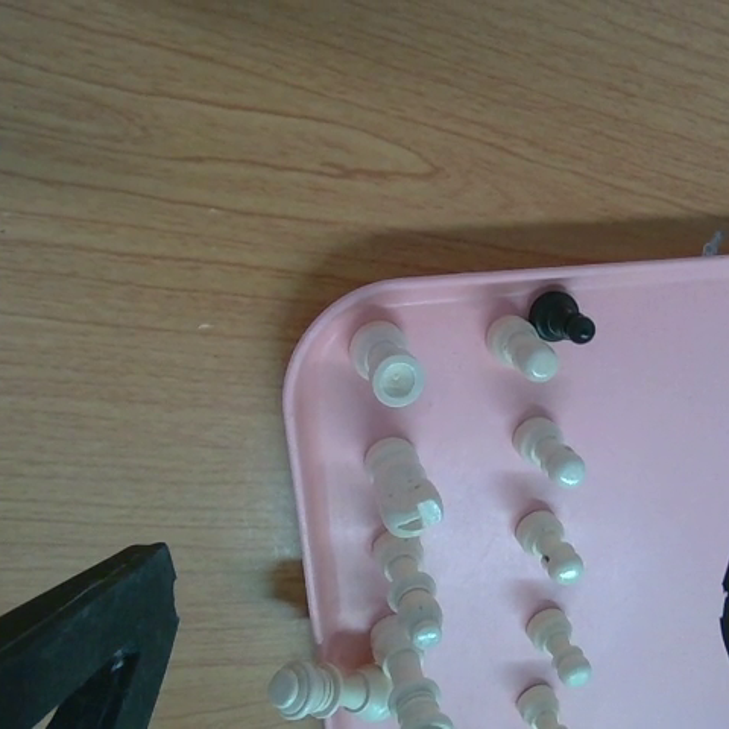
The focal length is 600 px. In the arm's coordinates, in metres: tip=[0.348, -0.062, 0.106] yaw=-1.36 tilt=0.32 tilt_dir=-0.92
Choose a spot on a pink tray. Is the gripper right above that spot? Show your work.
Pink tray: pixel (719, 409)
Where the gripper would land: (361, 397)
Error right in the image: about 0.131 m
Error up in the image: about -0.018 m
Image right, in the arm's axes = (cos(yaw), sin(yaw)) = (cos(-1.36), sin(-1.36)) = (0.209, -0.978)
Image up, in the arm's axes = (-sin(yaw), cos(yaw)) = (0.978, 0.209)
Move = error right * image right + error up * image up = 0.131 * (0.209, -0.978) + (-0.018) * (0.978, 0.209) = (0.010, -0.132) m
New position = tip + move = (0.348, -0.062) + (0.010, -0.132) = (0.358, -0.194) m
Length of the move = sqrt(0.010^2 + (-0.132)^2) = 0.132 m
Lined up (within 0.02 m)? 0.132 >= 0.02, so no
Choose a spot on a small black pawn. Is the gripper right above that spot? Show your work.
Small black pawn: pixel (558, 319)
Where the gripper would land: (361, 397)
Error right in the image: about 0.057 m
Error up in the image: about 0.023 m
Image right, in the arm's axes = (cos(yaw), sin(yaw)) = (cos(-1.36), sin(-1.36)) = (0.209, -0.978)
Image up, in the arm's axes = (-sin(yaw), cos(yaw)) = (0.978, 0.209)
Move = error right * image right + error up * image up = 0.057 * (0.209, -0.978) + 0.023 * (0.978, 0.209) = (0.034, -0.051) m
New position = tip + move = (0.348, -0.062) + (0.034, -0.051) = (0.382, -0.113) m
Length of the move = sqrt(0.034^2 + (-0.051)^2) = 0.061 m
Lined up (within 0.02 m)? 0.061 >= 0.02, so no
